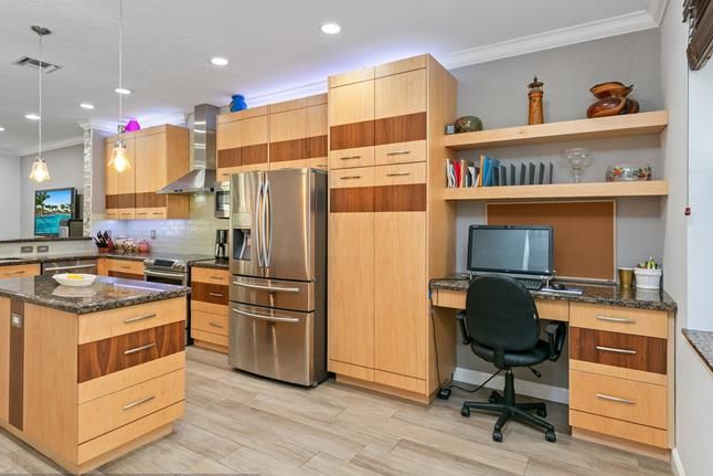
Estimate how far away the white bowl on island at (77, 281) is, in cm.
262.7
